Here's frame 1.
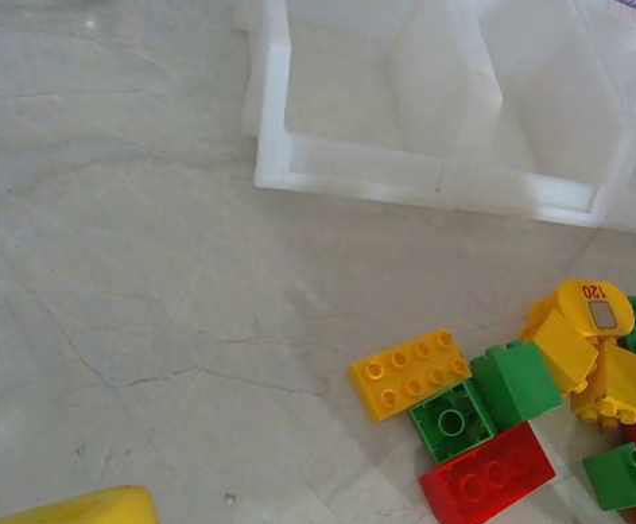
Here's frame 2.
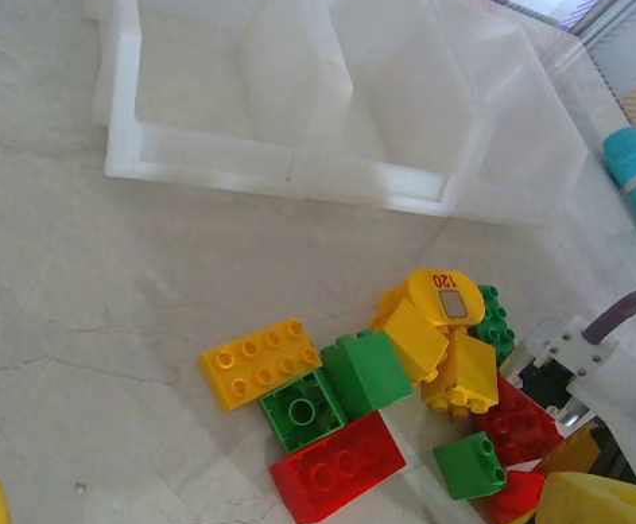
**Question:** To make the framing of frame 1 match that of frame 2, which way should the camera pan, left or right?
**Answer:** right

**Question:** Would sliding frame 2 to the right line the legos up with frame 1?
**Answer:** yes

